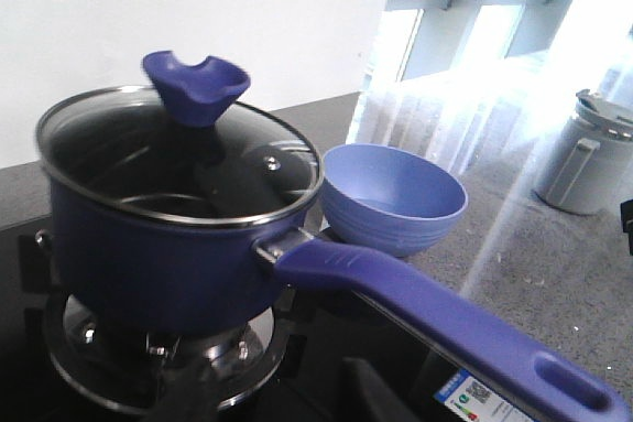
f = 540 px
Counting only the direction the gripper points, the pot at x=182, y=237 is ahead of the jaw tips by 0.16 m.
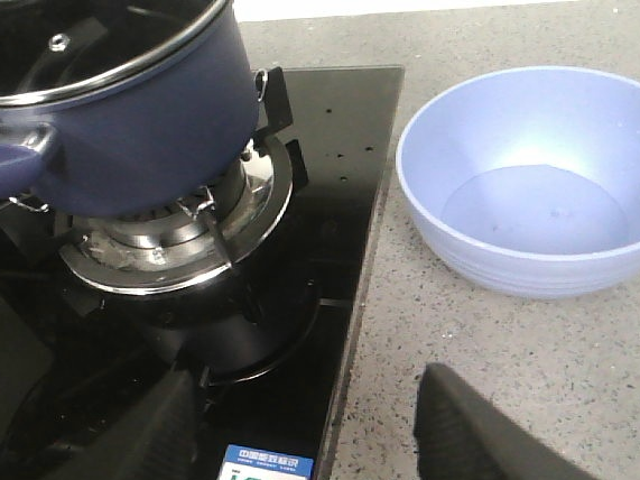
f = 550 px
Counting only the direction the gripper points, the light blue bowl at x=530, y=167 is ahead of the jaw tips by 0.25 m.
